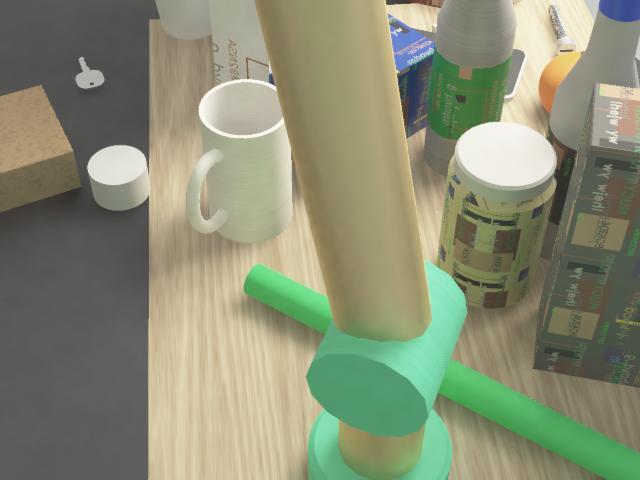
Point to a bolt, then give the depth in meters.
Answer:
(560, 32), 0.981 meters

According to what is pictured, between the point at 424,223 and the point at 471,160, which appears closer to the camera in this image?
the point at 471,160

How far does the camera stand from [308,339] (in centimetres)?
75.0

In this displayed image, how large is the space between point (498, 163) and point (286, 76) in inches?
11.53

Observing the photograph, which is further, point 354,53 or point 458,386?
point 458,386

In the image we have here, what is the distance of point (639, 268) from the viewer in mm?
638

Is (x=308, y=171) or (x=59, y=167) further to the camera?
(x=59, y=167)

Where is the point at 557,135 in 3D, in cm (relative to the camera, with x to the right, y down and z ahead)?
(16.6, -7.3, 72.4)

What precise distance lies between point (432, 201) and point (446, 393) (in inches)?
7.79

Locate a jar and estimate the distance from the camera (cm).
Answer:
(496, 212), 68.9 cm

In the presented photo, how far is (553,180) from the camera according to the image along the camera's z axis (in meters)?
0.706

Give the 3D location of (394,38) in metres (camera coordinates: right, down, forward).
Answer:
(0.062, -0.168, 0.862)

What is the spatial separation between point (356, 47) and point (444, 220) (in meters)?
0.336

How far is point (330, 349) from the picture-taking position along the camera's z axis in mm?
539

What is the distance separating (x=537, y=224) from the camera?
0.708m

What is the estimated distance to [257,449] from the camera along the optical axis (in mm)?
687

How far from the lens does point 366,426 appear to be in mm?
572

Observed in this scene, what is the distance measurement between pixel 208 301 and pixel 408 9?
413 millimetres

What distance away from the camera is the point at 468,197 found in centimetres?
69.6
